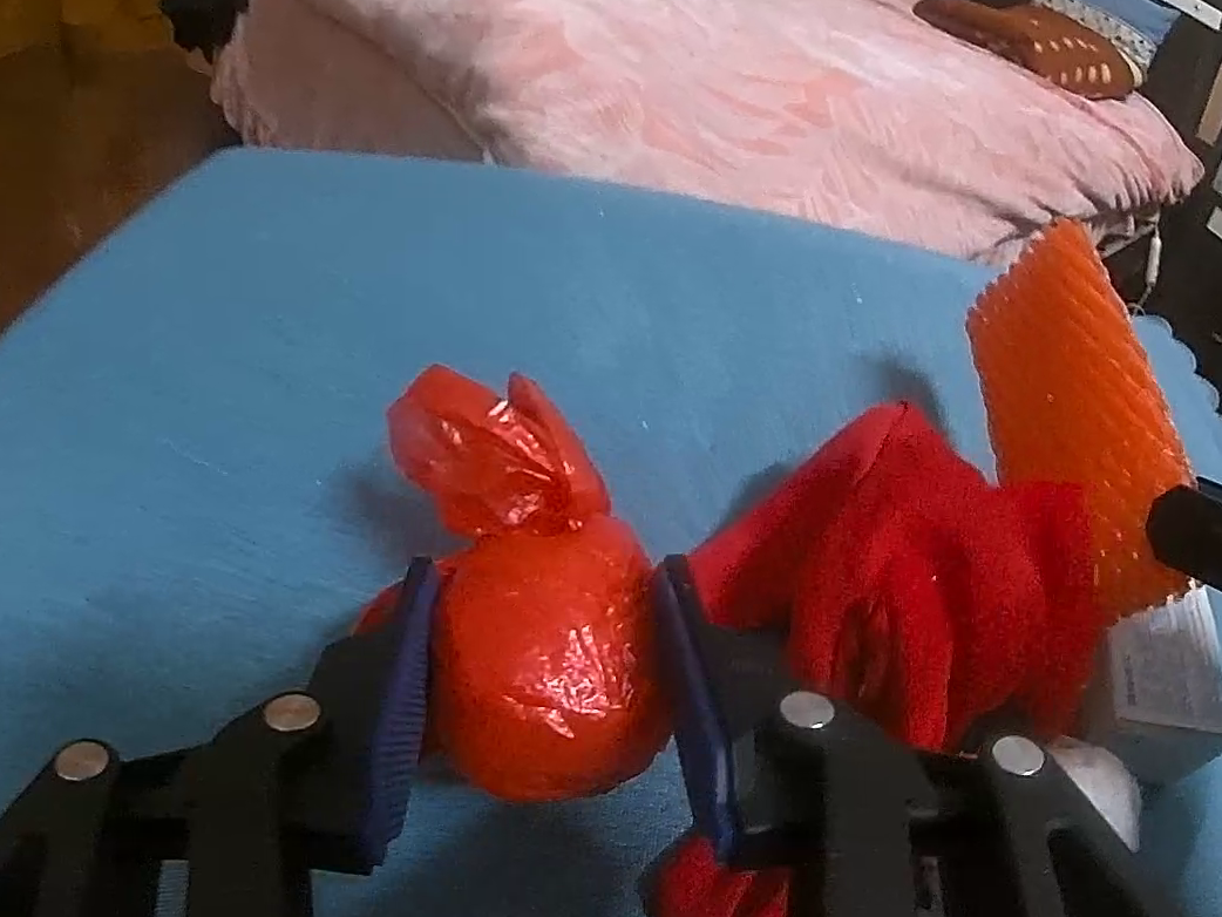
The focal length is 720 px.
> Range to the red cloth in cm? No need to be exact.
13
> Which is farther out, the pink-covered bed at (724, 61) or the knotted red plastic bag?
pink-covered bed
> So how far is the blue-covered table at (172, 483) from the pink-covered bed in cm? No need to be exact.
49
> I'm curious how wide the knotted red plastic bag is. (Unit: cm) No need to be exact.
4
